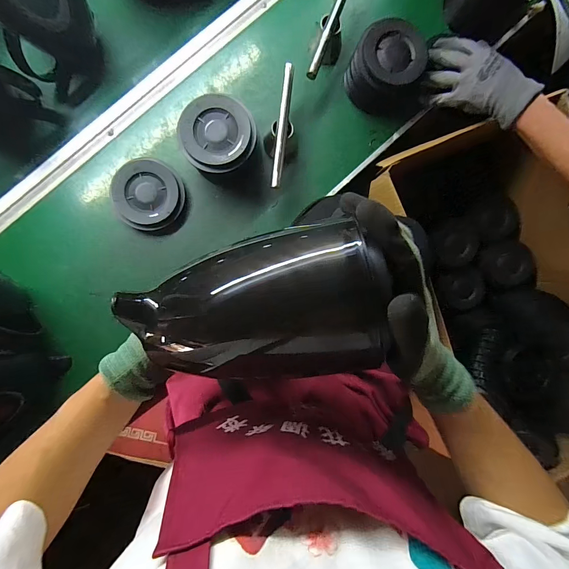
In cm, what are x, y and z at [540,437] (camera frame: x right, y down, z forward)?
(52.8, 31.6, 64.8)

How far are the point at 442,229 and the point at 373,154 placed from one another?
31.0 centimetres

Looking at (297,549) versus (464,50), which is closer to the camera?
(297,549)

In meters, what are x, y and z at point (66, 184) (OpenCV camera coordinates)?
(-0.385, -0.177, 0.554)

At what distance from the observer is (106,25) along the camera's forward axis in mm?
565

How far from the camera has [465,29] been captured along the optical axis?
588 millimetres

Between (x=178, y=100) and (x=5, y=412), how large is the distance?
57.5 centimetres

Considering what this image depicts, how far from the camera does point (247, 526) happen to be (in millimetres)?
202

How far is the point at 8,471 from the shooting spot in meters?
0.272

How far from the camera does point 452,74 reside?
1.787 ft

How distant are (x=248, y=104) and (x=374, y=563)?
2.117 ft

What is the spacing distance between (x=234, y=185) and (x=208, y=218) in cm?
7.7

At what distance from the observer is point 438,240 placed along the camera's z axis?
784 millimetres

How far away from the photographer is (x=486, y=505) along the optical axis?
0.933ft

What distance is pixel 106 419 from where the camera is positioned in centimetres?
30.1

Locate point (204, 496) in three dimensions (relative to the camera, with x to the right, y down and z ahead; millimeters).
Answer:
(-57, 150, 222)

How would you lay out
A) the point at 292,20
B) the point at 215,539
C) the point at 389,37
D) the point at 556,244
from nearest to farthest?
the point at 215,539 → the point at 389,37 → the point at 292,20 → the point at 556,244

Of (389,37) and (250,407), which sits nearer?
(250,407)

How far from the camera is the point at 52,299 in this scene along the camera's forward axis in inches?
21.52

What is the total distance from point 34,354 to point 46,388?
2.34 inches

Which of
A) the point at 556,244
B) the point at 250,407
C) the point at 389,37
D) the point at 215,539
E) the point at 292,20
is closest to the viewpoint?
the point at 215,539

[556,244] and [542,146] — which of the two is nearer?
[542,146]

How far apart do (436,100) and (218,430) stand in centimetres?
65.8
